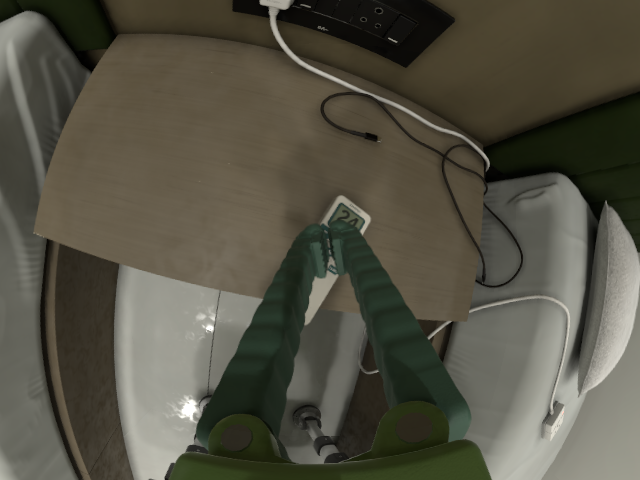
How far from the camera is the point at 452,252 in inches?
14.51

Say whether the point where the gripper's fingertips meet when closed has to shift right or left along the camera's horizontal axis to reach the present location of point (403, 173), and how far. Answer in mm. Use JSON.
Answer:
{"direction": "right", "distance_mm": 115}

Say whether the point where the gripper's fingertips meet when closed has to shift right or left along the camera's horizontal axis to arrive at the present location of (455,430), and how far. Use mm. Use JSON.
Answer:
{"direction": "right", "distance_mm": 30}

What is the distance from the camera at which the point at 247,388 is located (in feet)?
0.232

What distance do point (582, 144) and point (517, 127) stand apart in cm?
13.0

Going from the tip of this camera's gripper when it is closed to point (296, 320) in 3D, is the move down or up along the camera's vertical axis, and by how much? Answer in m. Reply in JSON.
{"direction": "down", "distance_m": 0.039}

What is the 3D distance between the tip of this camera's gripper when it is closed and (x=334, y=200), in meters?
0.083

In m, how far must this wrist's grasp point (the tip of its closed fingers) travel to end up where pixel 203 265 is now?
0.149

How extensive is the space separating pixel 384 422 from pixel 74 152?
426 millimetres

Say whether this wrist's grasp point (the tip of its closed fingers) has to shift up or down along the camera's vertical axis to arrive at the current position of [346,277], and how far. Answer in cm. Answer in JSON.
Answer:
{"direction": "down", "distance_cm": 4.3}

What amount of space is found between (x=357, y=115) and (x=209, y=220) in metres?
0.248

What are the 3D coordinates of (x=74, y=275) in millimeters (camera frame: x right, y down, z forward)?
(-527, 76, 349)

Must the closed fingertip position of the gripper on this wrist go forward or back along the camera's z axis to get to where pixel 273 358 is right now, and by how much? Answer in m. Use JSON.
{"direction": "back", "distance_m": 0.145}

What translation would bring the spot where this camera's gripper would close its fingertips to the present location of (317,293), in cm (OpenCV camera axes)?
(-1.1, 5.7, 5.0)

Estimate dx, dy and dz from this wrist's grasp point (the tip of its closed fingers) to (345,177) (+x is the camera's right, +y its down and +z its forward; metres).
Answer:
(0.025, -0.086, 0.086)

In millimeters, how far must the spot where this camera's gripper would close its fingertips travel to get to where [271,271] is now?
92

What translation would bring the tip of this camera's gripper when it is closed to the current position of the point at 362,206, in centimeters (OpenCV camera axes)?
(4.8, -4.8, 9.1)

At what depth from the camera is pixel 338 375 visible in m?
0.747

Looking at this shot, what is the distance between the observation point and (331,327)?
74.5cm

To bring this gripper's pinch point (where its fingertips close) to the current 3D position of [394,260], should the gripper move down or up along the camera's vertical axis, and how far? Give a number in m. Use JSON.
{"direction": "down", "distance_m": 0.024}
